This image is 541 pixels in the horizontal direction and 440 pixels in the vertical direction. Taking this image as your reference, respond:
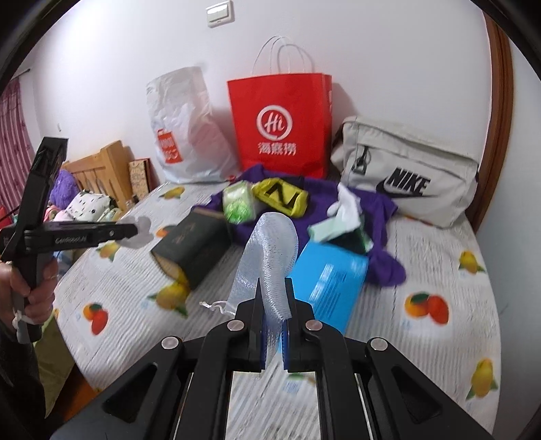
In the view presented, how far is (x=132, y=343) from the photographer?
21.8 centimetres

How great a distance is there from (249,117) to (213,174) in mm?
179

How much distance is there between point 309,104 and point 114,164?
929 mm

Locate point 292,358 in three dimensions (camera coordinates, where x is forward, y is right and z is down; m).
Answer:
(0.062, 0.008, 0.048)

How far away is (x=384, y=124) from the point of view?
364mm

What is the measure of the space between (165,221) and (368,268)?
1.421 feet

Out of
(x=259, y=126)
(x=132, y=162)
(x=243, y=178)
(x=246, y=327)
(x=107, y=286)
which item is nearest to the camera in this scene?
(x=246, y=327)

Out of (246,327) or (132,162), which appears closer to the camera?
(246,327)

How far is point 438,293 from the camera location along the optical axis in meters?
0.238

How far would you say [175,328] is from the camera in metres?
0.244

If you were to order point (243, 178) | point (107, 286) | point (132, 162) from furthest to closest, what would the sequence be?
point (132, 162) → point (243, 178) → point (107, 286)

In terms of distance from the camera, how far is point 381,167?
37.8 centimetres

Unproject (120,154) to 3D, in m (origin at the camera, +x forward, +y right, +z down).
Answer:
(0.803, -0.737, -0.331)

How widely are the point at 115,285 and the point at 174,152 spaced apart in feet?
1.170

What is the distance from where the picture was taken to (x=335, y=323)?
0.599ft

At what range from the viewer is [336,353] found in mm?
58

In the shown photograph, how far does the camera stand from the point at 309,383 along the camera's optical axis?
0.179m

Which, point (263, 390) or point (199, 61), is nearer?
point (263, 390)

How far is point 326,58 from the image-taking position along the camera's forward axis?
40.8 cm

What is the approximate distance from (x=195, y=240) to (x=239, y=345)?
0.814ft

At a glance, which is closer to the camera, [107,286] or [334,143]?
[107,286]

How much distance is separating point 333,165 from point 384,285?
1.096ft

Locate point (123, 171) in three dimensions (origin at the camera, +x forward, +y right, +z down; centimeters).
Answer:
(84.6, -73.5, -25.3)
